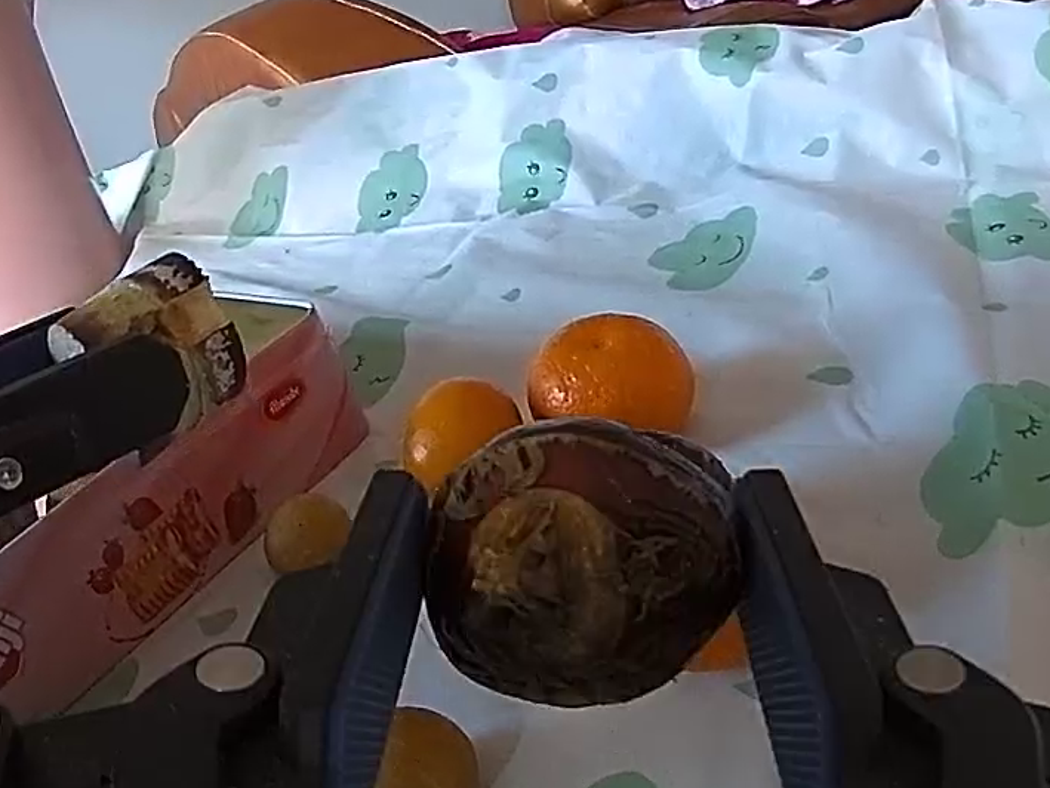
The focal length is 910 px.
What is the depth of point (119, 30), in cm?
225.0
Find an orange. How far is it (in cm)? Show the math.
Pixel: (597, 366)
Endpoints: (531, 361), (695, 377)
Apparent span = √((695 - 531)² + (377 - 361)²) = 165 px
Actual span ≈ 4.7 cm
Distance from the camera = focal length · actual span / apparent span = 910 · 4.7 / 165 = 25.9 cm
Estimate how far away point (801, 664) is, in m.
0.081
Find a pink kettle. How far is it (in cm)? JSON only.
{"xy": [12, 233], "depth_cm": 49.1}
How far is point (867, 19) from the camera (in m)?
2.440
